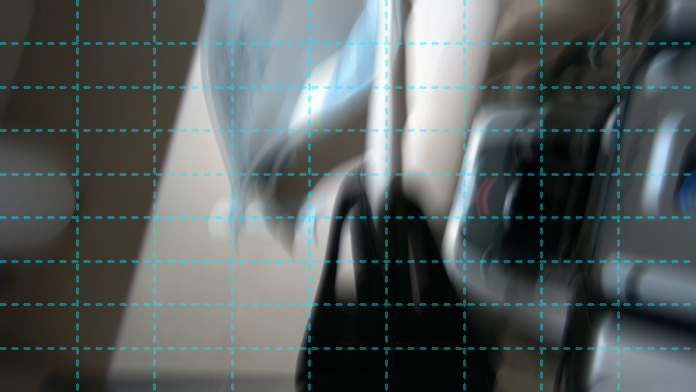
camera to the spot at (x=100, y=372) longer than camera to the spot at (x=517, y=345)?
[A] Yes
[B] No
B

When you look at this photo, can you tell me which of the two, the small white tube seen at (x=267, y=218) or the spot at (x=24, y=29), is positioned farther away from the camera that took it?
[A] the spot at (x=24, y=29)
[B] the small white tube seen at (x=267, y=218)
A

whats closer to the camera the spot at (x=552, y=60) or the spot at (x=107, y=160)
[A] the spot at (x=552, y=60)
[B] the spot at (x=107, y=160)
B

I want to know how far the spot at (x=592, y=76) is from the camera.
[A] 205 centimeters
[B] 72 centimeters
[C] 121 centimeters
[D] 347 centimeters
B

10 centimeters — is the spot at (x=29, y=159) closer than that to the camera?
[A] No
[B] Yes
A

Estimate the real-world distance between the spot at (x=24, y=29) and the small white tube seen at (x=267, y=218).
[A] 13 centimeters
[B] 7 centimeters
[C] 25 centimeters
C

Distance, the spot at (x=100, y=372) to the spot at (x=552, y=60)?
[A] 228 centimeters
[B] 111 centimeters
B

